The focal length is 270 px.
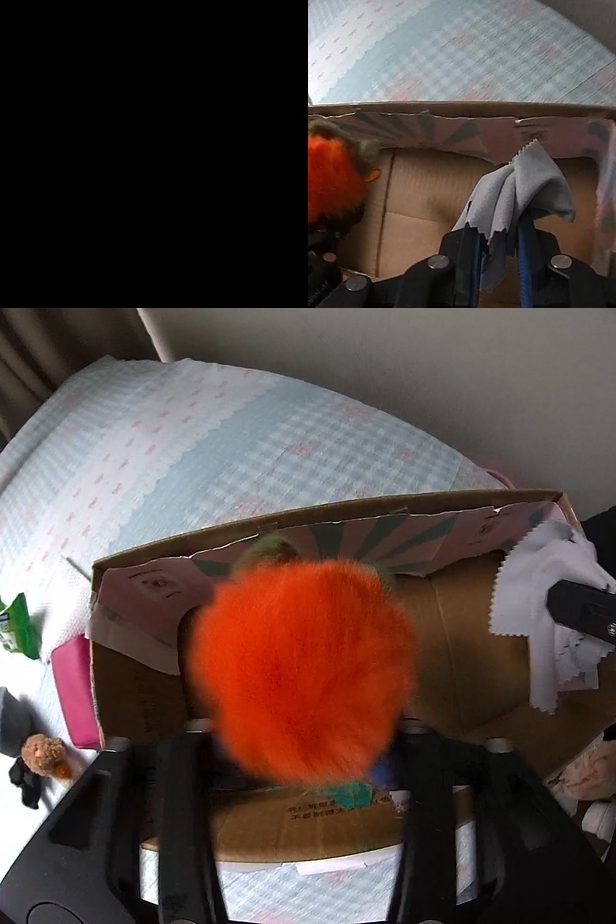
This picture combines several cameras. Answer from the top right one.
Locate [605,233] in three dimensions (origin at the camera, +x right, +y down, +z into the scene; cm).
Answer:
(9.3, 5.4, 15.2)

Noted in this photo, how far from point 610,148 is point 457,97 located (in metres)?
0.18

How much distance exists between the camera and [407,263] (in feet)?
0.85

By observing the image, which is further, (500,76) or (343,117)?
(500,76)

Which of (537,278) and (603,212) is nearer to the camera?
(537,278)

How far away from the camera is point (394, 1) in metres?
0.39

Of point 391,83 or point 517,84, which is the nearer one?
point 517,84

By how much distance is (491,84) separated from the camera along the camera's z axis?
0.941 feet

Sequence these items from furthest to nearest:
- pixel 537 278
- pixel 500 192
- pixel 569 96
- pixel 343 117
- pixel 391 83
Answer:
pixel 391 83
pixel 569 96
pixel 343 117
pixel 500 192
pixel 537 278

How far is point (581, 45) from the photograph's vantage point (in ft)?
0.91

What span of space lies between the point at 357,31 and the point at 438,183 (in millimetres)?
313

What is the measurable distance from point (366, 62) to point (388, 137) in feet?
0.58

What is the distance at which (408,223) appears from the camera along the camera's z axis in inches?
10.53

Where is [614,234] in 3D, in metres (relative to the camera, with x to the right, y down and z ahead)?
(0.085, 0.047, 0.129)

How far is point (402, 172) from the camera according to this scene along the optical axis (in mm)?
283

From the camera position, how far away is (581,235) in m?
0.20

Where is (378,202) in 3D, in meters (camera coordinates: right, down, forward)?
(-0.094, 0.054, 0.286)

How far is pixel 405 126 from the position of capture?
21.9 cm

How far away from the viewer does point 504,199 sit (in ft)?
0.34

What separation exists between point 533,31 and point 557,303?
31.0cm

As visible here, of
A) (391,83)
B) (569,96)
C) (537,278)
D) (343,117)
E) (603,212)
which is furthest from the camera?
(391,83)

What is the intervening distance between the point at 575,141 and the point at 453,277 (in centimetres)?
14.7

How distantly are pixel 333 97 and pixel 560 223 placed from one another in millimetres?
355
